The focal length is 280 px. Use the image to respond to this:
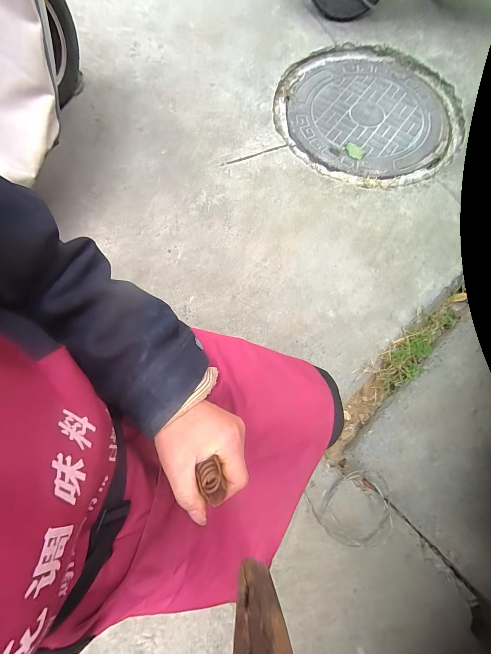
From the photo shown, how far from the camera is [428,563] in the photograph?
648 millimetres

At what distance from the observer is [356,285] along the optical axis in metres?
0.838

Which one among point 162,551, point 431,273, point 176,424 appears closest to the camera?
point 176,424

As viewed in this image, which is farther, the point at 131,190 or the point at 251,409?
the point at 131,190

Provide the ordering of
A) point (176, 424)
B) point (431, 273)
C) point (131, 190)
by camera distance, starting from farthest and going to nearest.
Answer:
point (131, 190) → point (431, 273) → point (176, 424)

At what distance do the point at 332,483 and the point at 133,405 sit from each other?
1.976 feet

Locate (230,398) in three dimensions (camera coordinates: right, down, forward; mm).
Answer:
(-21, 99, 388)

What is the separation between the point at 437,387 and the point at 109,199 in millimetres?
1133

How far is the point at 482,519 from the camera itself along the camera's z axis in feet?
2.130

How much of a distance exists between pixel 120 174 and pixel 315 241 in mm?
692

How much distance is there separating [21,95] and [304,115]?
2.966 ft

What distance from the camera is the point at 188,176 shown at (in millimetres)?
938

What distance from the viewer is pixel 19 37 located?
1.756 feet

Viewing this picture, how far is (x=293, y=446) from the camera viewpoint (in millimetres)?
429

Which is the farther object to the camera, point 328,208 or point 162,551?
point 328,208

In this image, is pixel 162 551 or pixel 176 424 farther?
pixel 162 551

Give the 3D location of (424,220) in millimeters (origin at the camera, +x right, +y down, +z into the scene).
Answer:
(588, -349, 913)

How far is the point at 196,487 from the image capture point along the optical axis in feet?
0.839

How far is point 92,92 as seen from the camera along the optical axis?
3.360 ft

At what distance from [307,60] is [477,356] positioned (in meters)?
1.306

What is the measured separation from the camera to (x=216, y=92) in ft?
3.457

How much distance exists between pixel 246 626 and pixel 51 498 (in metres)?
0.110

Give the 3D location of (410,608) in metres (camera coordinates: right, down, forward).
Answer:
(0.367, 0.625, 0.619)
